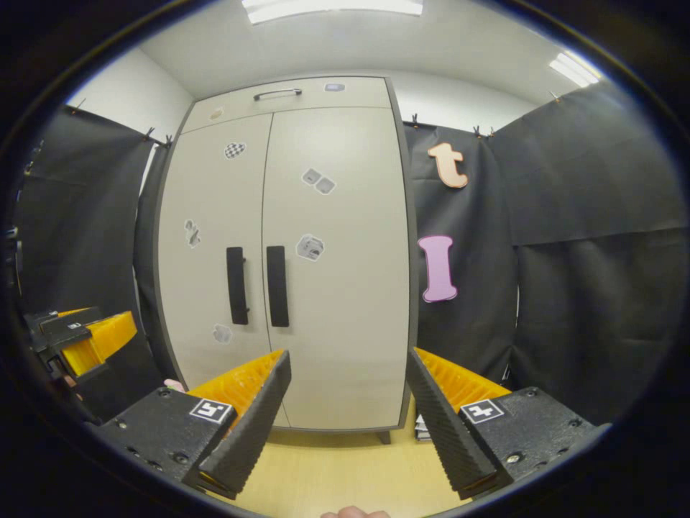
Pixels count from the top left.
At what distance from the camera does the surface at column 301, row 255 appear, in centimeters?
That's 38.5 cm.
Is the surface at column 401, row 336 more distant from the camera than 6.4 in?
Yes
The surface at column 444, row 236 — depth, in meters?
0.942 m or so.
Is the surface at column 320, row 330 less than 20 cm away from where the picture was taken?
No
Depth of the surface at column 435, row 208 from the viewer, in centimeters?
About 95.0 cm from the camera.
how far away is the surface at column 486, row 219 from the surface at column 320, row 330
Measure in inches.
They're about 38.1 in apart.
